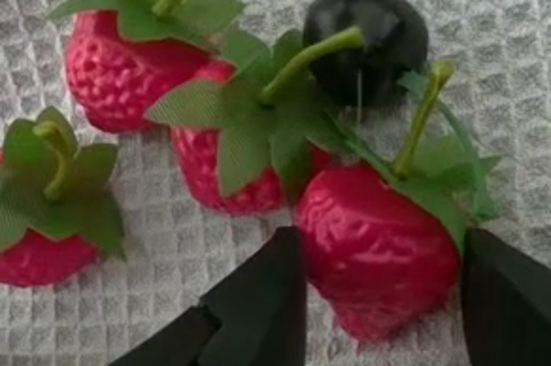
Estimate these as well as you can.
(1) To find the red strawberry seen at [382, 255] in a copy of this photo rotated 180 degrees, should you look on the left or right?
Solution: left
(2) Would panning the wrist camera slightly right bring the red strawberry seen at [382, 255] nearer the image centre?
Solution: yes
